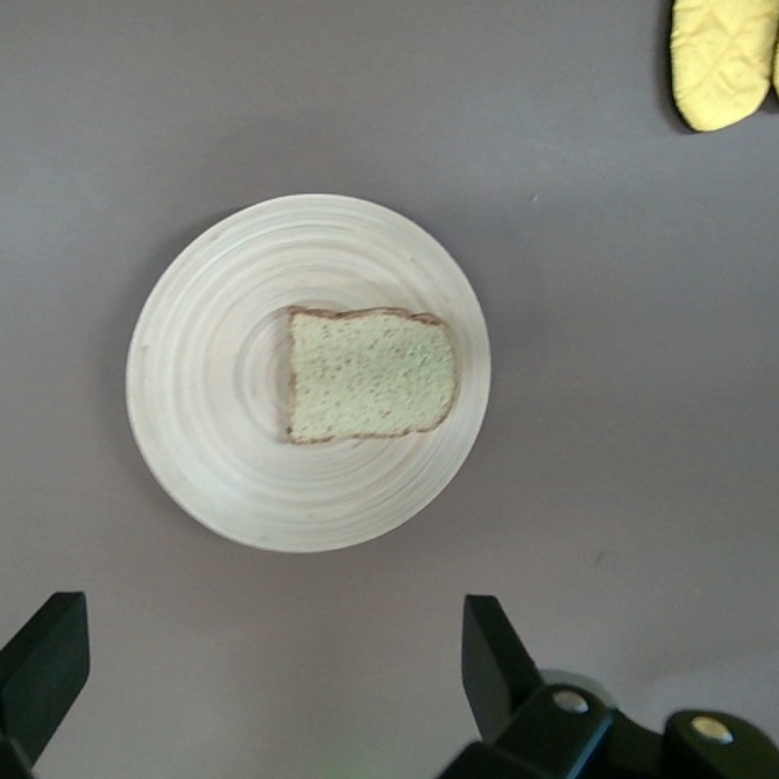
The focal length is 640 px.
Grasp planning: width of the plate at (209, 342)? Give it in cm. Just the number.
30.8
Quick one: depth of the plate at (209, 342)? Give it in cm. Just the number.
52.7
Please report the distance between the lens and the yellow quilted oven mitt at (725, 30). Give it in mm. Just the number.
535
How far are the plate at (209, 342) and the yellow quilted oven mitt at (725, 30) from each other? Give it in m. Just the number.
0.509
